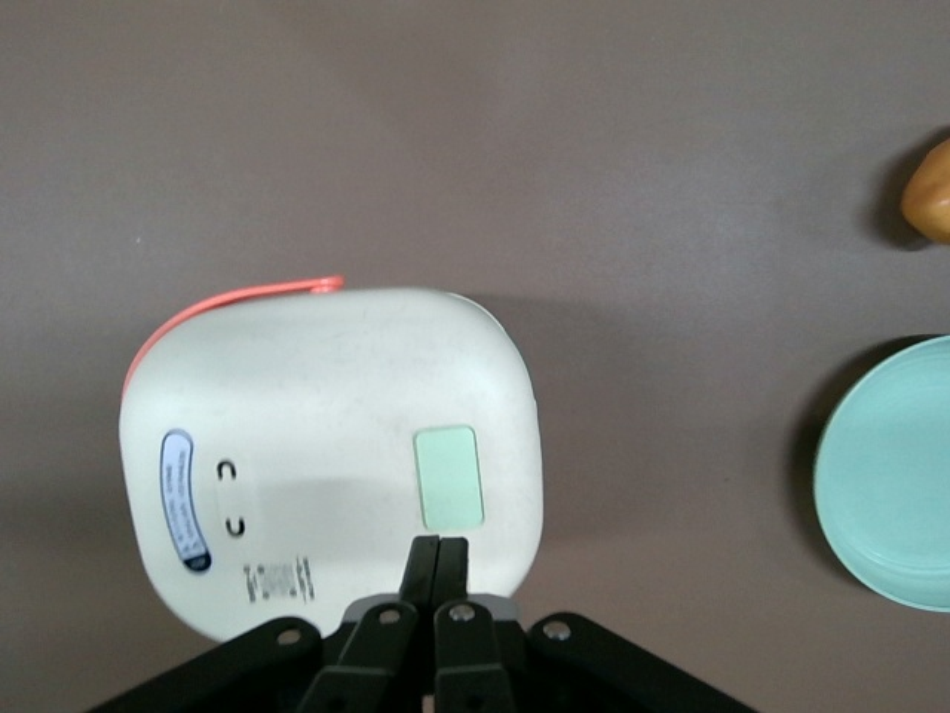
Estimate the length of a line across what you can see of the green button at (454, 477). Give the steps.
True span: about 2.6 cm
Opposite edges: (417, 482), (479, 475)
Apparent span = sqrt((479 - 417)^2 + (482 - 475)^2) = 62 px
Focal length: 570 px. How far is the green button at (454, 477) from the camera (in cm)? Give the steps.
Distance = focal length * true span / apparent span = 570 * 2.6 / 62 = 23.9 cm
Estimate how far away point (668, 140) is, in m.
0.40
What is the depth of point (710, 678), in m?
0.44
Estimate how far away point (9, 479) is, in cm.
44.0
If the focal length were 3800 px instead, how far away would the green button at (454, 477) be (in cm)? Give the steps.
Distance = focal length * true span / apparent span = 3800 * 2.6 / 62 = 159.4 cm
